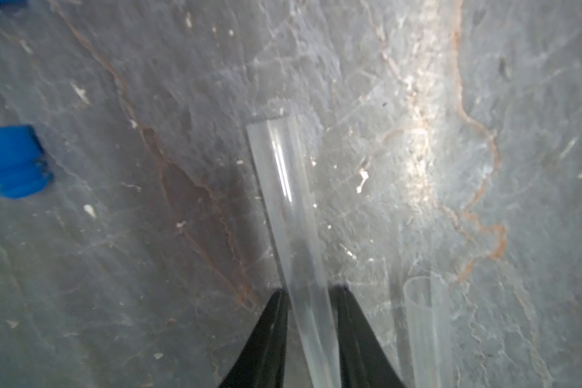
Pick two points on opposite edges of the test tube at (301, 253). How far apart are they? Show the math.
Actual size ≈ 1.6 cm
Edge pixels: (279, 259), (320, 250)
Size in pixels = √((320 - 279)² + (259 - 250)²) = 42 px
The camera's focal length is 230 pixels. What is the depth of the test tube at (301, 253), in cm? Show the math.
Distance = focal length × actual size / size in pixels = 230 × 1.6 / 42 = 8.8 cm
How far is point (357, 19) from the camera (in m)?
0.07
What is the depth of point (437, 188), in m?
0.08
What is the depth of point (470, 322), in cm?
9.6
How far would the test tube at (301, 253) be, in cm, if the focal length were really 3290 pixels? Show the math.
Distance = focal length × actual size / size in pixels = 3290 × 1.6 / 42 = 125.3 cm
